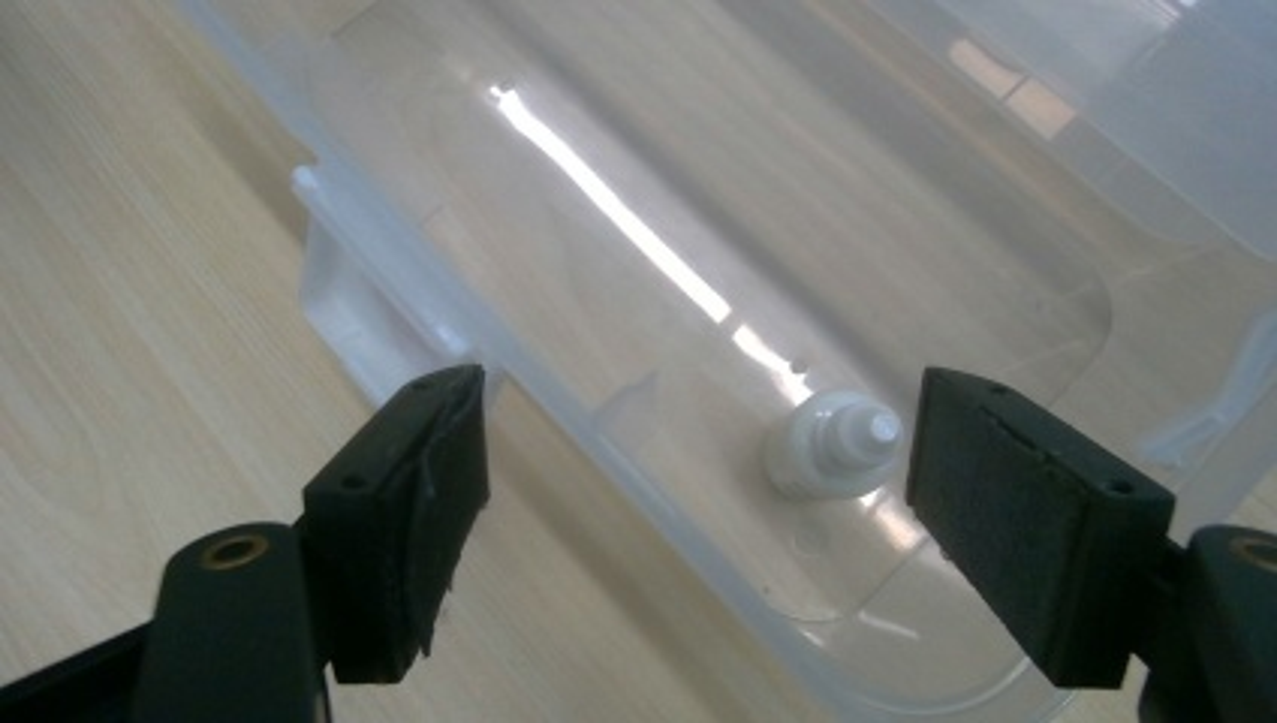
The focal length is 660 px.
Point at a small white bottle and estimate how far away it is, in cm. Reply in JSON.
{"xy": [832, 450], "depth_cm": 16.3}
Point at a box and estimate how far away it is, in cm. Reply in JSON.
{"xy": [712, 209], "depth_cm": 25.2}
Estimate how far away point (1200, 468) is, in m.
0.225
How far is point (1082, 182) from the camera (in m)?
0.249
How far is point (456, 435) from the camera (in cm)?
8.6
